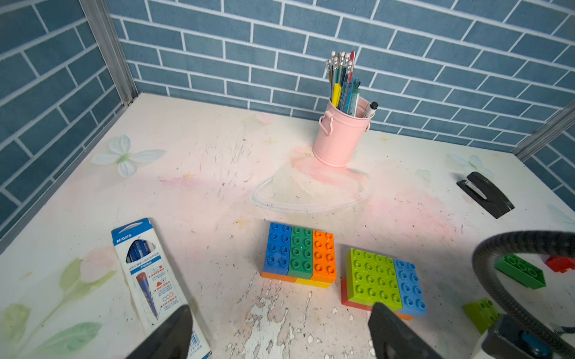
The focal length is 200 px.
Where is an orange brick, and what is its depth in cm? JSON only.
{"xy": [324, 274], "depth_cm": 26.5}
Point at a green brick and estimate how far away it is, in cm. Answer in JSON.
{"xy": [300, 269], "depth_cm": 26.3}
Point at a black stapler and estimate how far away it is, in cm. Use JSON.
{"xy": [482, 190], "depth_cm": 44.7}
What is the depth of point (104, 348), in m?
0.216
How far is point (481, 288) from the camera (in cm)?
33.3
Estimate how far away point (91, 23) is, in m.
0.424
